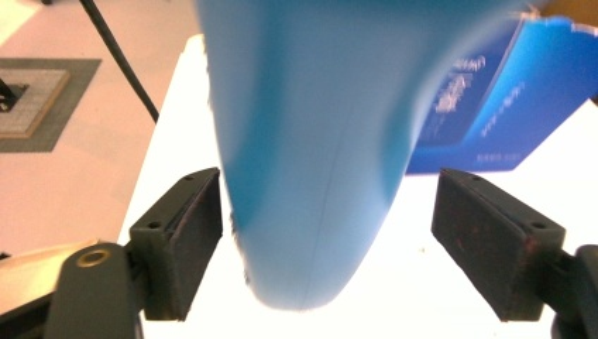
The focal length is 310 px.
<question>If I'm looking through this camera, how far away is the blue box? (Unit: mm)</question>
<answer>232</answer>
